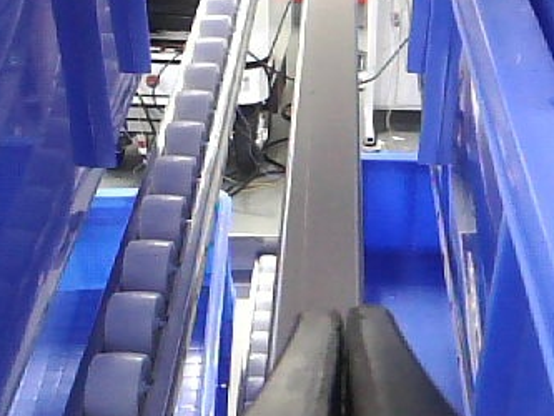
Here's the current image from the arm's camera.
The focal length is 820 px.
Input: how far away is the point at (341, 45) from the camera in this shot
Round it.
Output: about 57 centimetres
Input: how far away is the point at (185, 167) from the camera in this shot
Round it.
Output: about 43 centimetres
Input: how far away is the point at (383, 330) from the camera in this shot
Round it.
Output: about 11 centimetres
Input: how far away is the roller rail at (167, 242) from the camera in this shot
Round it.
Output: about 40 centimetres
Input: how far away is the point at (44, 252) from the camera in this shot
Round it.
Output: about 40 centimetres
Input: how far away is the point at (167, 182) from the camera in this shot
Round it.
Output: about 43 centimetres
